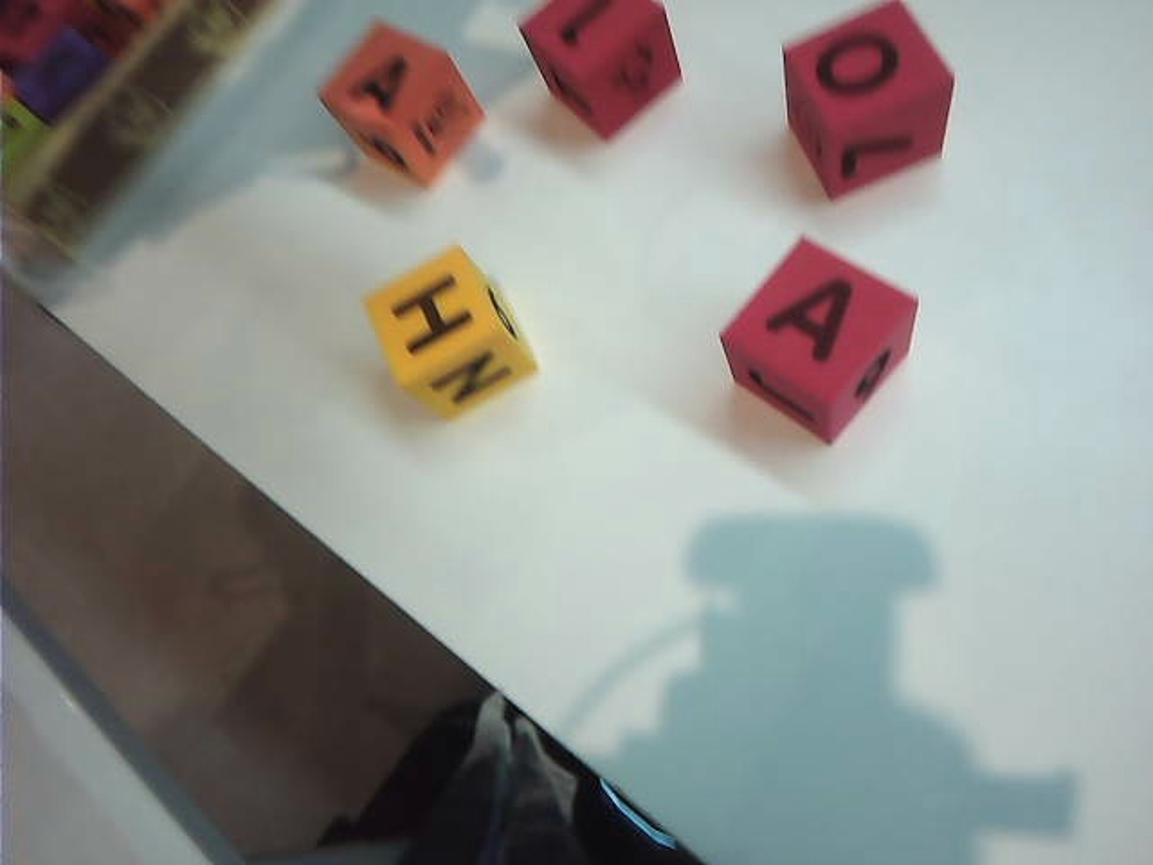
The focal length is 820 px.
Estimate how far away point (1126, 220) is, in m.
0.33
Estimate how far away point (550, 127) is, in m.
0.42
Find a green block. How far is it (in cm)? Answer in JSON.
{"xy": [26, 130], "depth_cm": 46.1}
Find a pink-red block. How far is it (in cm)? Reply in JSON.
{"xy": [822, 332], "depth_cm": 29.6}
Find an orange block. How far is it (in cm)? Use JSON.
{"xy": [399, 94], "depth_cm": 39.2}
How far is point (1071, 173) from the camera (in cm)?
34.2
